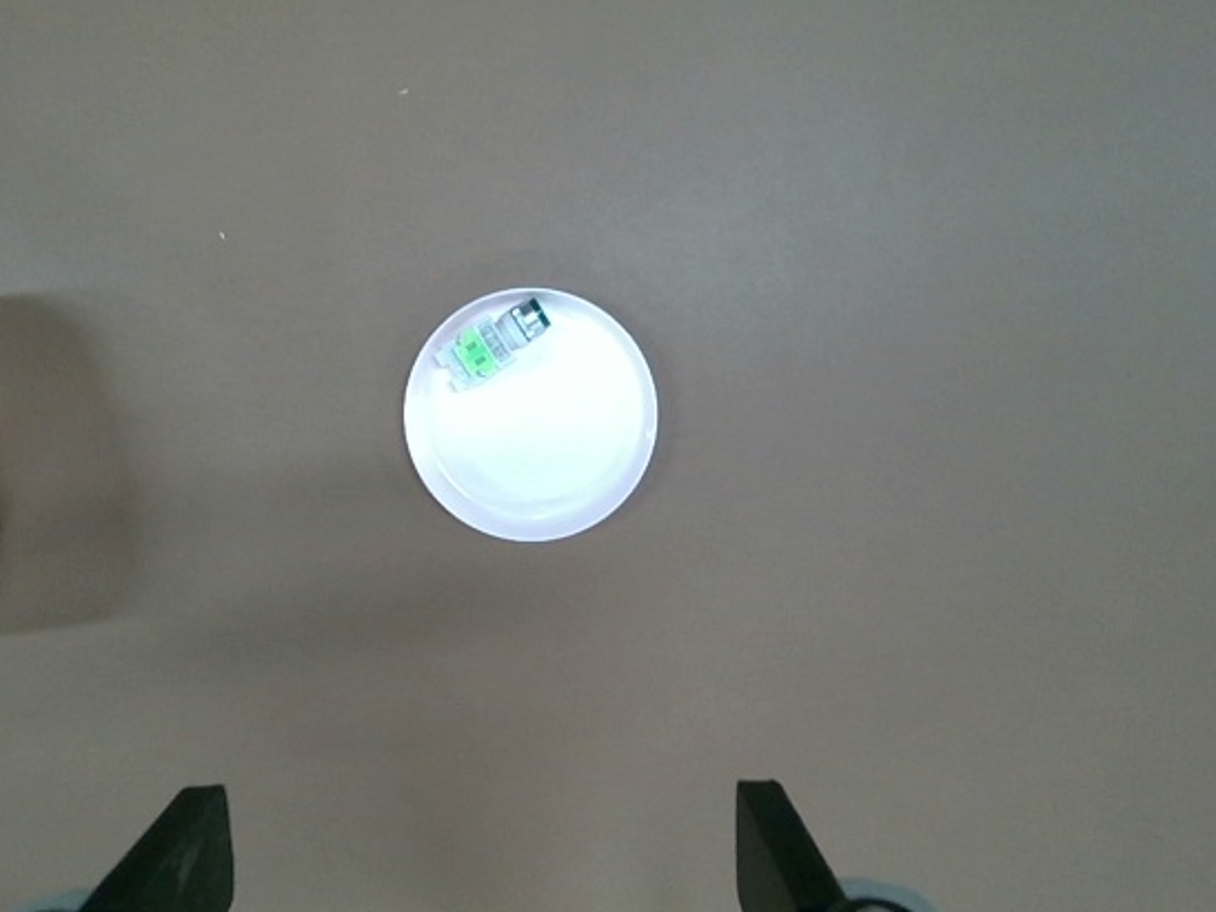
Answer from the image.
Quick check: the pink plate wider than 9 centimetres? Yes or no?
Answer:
Yes
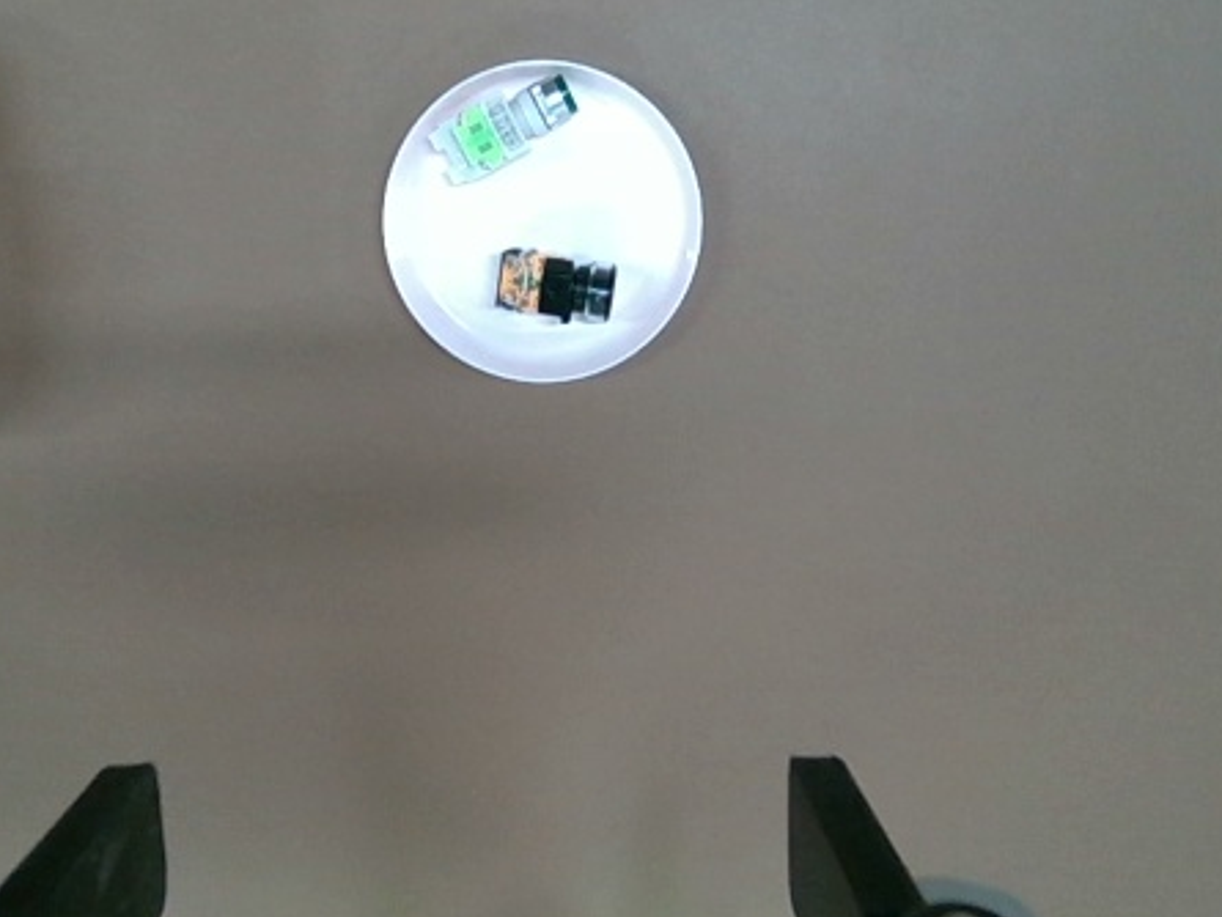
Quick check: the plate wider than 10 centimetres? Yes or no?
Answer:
Yes
